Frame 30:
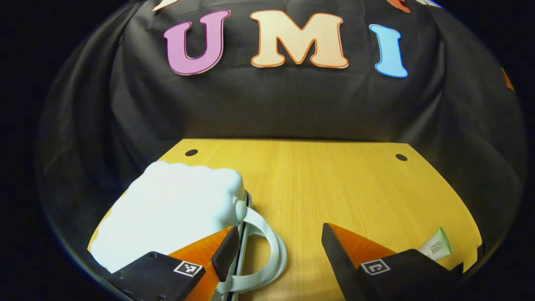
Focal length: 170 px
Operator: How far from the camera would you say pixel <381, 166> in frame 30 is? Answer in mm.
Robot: approximately 459 millimeters
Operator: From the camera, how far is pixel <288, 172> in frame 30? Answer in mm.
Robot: approximately 477 millimeters
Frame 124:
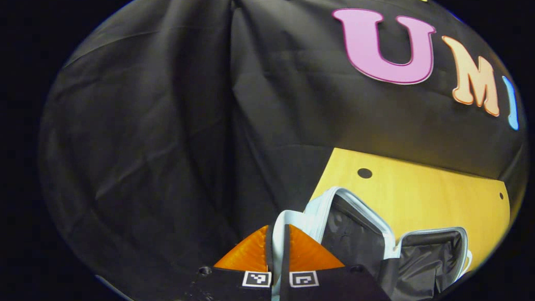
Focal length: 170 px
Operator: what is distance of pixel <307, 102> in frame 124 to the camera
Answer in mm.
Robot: approximately 582 millimeters
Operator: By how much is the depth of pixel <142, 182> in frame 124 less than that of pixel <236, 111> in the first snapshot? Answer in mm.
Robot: 314 millimeters
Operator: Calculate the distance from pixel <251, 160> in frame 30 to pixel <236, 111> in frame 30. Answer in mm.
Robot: approximately 239 millimeters
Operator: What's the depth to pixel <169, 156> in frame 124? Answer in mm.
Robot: approximately 385 millimeters
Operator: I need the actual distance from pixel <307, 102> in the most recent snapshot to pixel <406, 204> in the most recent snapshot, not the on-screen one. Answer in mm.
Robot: approximately 517 millimeters
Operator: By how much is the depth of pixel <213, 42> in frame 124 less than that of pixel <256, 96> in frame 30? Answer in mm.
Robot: 190 millimeters
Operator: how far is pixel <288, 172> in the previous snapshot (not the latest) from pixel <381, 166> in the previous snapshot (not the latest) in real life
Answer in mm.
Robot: approximately 324 millimeters
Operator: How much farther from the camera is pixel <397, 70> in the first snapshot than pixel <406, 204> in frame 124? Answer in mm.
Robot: 103 millimeters
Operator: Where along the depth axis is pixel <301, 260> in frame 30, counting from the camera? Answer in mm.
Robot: approximately 230 millimeters
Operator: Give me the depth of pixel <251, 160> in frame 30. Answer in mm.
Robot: approximately 546 millimeters
